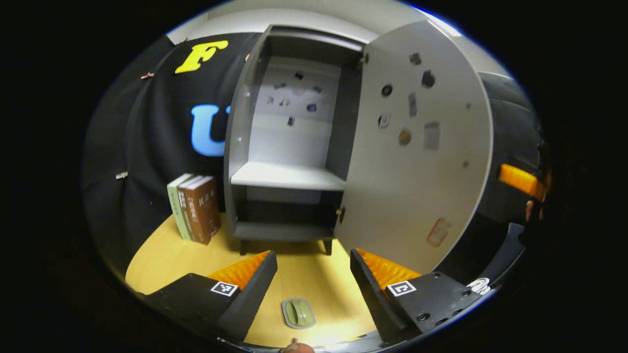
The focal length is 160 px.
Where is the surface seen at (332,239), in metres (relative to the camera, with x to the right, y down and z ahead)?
(0.066, 0.220, 0.476)

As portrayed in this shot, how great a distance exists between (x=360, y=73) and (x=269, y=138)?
0.48 meters

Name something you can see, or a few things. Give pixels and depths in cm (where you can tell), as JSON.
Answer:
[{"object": "wooden table", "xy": [162, 260]}, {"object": "grey cabinet", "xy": [286, 176], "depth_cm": 47.9}]

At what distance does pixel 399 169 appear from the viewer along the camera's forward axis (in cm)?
26.3

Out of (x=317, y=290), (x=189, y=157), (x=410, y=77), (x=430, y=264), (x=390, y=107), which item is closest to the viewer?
(x=430, y=264)

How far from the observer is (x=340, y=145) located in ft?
1.90

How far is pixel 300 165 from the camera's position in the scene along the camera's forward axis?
0.71 m

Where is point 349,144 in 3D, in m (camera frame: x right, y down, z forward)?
(0.124, -0.133, 0.503)

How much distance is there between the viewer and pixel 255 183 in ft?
1.27

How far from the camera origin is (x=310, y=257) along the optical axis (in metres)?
0.50

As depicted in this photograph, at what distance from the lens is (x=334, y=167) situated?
614mm

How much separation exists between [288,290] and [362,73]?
0.81m

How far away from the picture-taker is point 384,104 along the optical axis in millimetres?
303

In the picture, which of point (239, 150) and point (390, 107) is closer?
point (390, 107)

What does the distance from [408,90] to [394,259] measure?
0.38 metres

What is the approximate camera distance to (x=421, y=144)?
0.696 feet

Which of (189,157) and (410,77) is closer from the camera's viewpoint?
(410,77)

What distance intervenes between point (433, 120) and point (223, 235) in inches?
29.43
